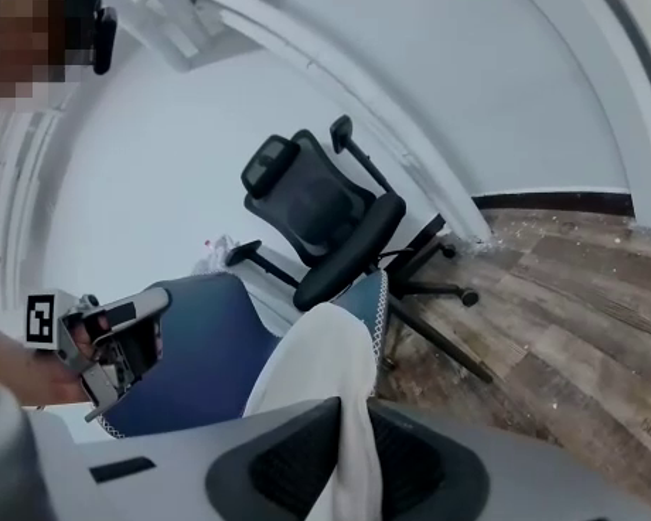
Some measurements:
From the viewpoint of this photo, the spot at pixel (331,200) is 104.2 cm away.
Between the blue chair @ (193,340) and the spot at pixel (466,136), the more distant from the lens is the spot at pixel (466,136).
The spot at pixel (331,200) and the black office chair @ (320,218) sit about 10.5 cm from each other.
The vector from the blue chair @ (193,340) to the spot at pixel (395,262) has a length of 111.2 cm.
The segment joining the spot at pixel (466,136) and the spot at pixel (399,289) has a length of 70.8 cm.
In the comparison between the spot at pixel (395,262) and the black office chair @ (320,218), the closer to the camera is the black office chair @ (320,218).
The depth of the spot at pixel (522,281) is 50.9 cm.
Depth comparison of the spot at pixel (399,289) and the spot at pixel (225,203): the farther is the spot at pixel (225,203).
